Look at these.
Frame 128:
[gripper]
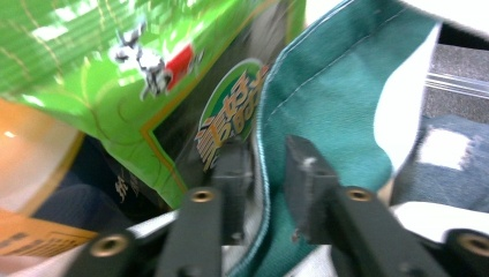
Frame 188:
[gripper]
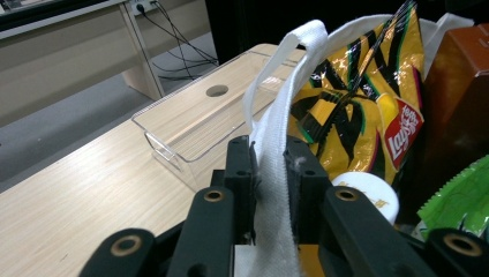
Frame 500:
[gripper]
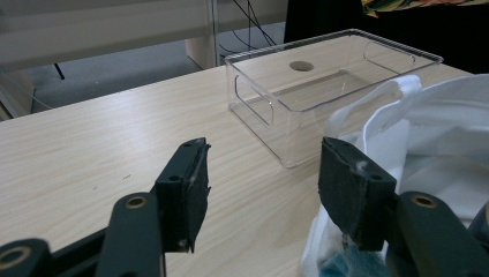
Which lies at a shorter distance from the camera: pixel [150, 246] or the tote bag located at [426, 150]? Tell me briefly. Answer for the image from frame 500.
Pixel [150, 246], by the look of it.
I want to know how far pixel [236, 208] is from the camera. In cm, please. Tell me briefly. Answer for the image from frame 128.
7.9 cm.
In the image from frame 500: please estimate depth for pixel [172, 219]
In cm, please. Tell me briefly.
Maybe 7.4 cm.
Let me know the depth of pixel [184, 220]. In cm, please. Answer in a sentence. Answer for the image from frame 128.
That's 6.1 cm.
